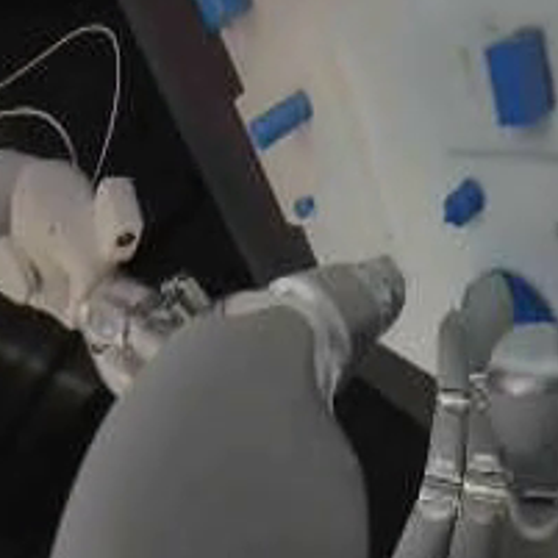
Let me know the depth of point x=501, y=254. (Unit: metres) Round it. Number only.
0.16
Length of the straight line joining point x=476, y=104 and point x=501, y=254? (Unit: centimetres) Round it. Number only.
6
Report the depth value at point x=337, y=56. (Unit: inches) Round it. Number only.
8
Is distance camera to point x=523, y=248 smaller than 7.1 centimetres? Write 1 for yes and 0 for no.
0
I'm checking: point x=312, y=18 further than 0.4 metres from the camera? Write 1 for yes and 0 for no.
0
